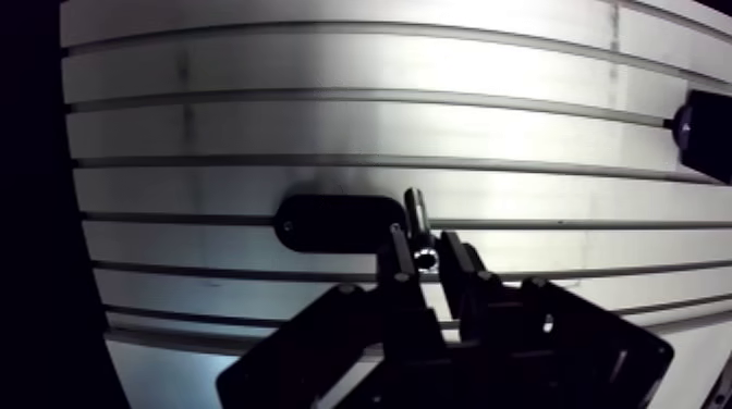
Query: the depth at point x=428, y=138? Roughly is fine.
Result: About 31 cm.
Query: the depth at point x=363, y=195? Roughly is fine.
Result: About 32 cm.
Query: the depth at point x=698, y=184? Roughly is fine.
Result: About 32 cm.
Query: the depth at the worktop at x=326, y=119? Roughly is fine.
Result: About 30 cm.
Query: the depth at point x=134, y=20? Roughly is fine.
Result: About 27 cm.
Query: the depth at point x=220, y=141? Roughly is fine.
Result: About 31 cm.
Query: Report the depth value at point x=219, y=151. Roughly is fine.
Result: That's 31 cm.
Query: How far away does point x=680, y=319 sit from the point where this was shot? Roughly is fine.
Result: Somewhere near 37 cm.
